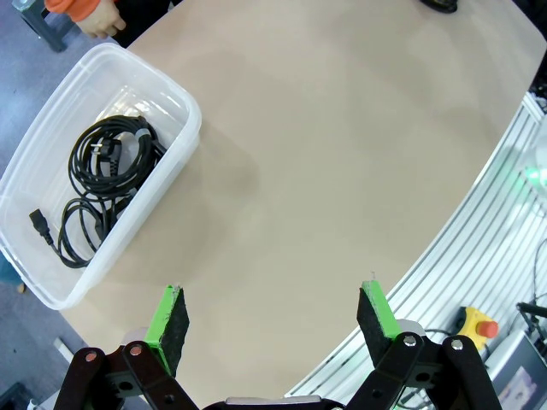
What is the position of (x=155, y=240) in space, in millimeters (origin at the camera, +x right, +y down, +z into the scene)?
(-174, 45, 441)

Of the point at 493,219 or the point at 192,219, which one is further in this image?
the point at 493,219

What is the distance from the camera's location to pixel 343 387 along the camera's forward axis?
1.913 feet

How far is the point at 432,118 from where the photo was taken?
1.500 ft

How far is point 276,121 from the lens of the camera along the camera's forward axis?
45.2 centimetres

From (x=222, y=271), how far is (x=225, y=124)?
0.218 m

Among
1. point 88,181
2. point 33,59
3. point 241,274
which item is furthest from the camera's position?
point 33,59

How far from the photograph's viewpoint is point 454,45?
46.6 cm

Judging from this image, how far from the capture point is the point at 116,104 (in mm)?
434

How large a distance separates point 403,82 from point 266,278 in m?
0.390

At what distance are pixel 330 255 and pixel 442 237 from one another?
31.9 centimetres

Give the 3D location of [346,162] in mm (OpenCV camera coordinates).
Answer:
(111, -71, 451)

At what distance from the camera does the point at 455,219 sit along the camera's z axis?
23.55 inches

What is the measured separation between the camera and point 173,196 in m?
0.444

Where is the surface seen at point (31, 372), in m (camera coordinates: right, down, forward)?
(-1.441, 0.971, 1.248)

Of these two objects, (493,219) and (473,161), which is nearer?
(473,161)

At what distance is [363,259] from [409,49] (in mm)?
378

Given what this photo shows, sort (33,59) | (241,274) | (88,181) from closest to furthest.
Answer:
1. (88,181)
2. (241,274)
3. (33,59)

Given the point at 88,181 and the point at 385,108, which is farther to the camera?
the point at 385,108

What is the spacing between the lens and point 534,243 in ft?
1.973

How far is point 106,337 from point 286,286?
31.2 centimetres

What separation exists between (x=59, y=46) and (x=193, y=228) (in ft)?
5.635

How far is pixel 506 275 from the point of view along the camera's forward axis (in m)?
0.597
